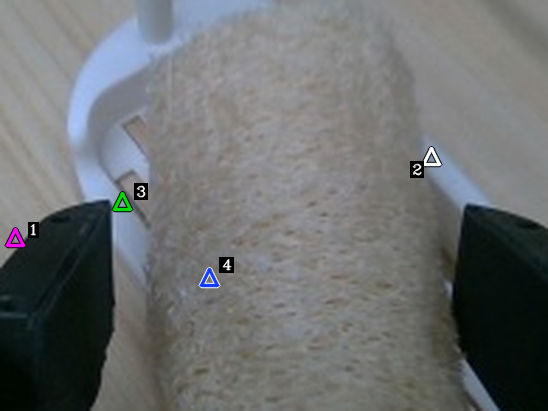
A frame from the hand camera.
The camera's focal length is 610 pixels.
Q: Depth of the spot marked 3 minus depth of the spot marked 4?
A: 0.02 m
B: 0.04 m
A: B
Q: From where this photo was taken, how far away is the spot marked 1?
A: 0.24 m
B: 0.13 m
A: B
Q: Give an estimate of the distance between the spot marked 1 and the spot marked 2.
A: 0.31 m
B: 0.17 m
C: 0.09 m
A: C
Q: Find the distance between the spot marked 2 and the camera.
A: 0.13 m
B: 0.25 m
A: A
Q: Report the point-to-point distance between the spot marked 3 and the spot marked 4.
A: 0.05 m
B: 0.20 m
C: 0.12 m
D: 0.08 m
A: A
